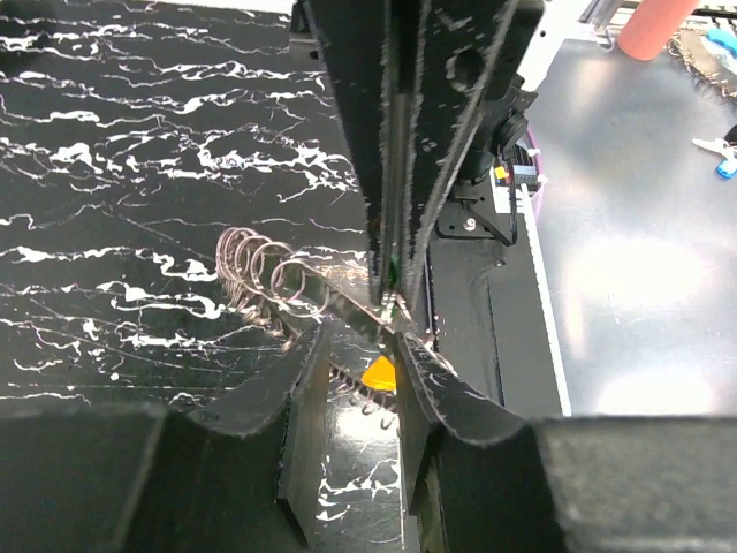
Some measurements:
**Question:** Distance of the spot at pixel (160, 313) from the lens (inches)? A rough figure will do. Just the number.
**Answer:** 17

**Question:** which one is more distant the spot at pixel (336, 81) or the spot at pixel (45, 58)
**Answer:** spot at pixel (45, 58)

**Question:** i need the depth for the spot at pixel (106, 346)
Report lengths in inches. A rough figure will do. Just the number.
**Answer:** 16

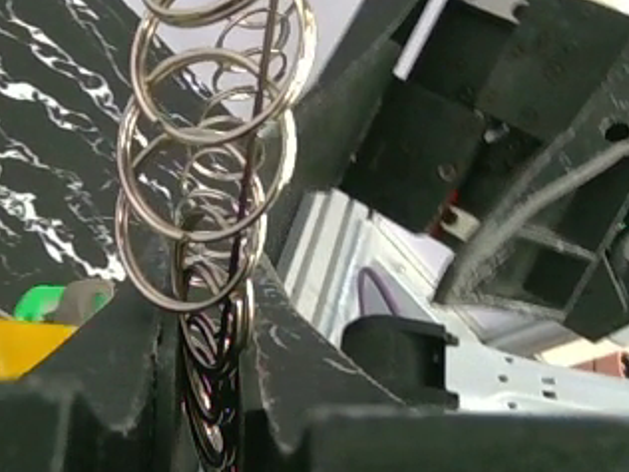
**Question:** Distance of the spot at pixel (518, 42) from the lens (inches)? A rough figure will do. Just the number.
**Answer:** 11

**Question:** which one is more distant the spot at pixel (598, 381) or the spot at pixel (377, 186)
**Answer:** spot at pixel (598, 381)

**Question:** i need the depth for the spot at pixel (436, 38)
Report lengths in inches. A rough figure will do. Just the number.
**Answer:** 12

